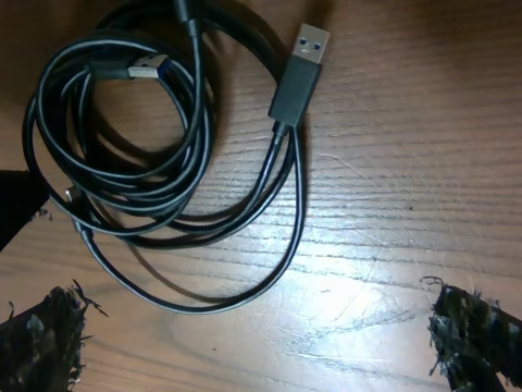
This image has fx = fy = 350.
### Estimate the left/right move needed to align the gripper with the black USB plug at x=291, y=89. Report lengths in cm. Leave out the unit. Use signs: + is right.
1.7

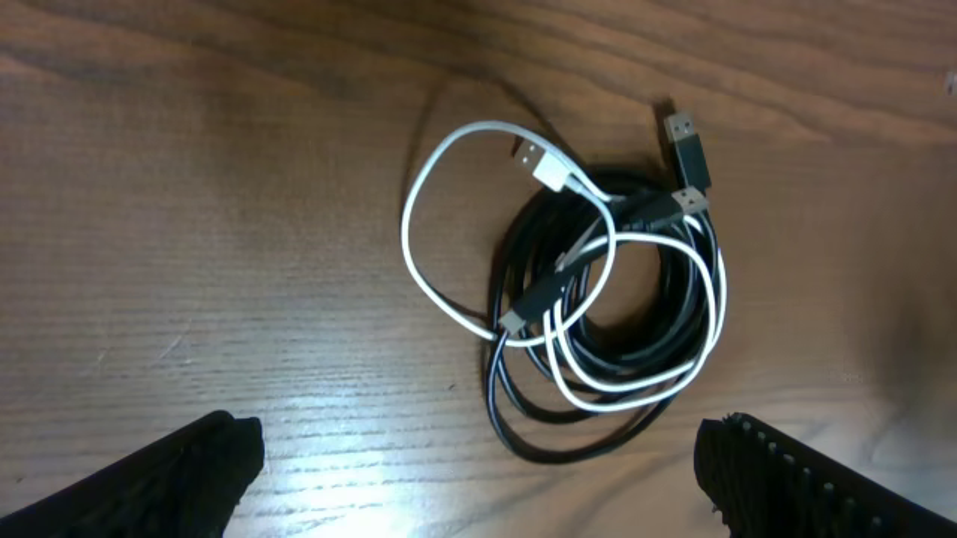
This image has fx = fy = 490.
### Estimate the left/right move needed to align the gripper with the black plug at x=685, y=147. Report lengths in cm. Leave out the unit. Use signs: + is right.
9.8

